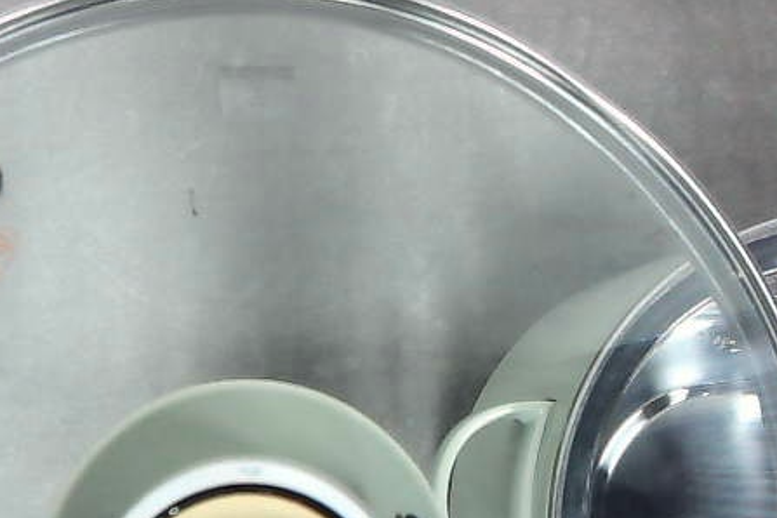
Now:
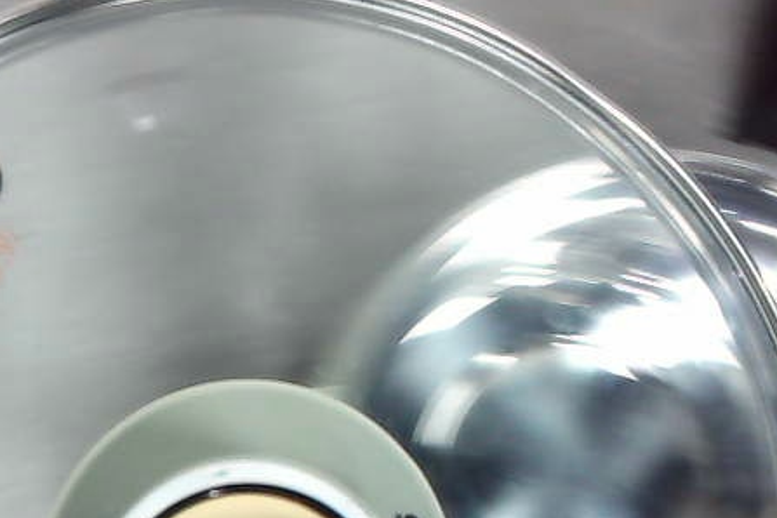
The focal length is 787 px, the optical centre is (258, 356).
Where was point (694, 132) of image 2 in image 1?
out of view
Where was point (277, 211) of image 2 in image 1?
[469, 220]
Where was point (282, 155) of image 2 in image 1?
[483, 165]
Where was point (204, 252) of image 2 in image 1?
[389, 251]
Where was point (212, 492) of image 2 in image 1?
moved
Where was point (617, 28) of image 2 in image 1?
out of view
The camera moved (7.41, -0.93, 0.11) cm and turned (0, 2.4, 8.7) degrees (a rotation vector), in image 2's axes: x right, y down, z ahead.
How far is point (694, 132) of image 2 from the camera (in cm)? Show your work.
Same point in image 1: out of view, so can't triangulate
Depth by eye ≈ 43.7 cm
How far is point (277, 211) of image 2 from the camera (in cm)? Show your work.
Same point in image 1: (469, 220)
Lens distortion: small
With the camera's turn undone = (469, 220) rotated by (0, -2.4, -8.7) degrees = (411, 194)
Shift in x = 411 - 277 = 134 px
Pixels from centre = 411 - 258 = 153 px
Depth = (focal length × move right - pixels from centre × move ahead) / shift = (787 × 7.41 - 153 × 0.11) / 134 = (5831.67 - 16.83) / 134 = 5814.84 / 134 = 43.4 cm
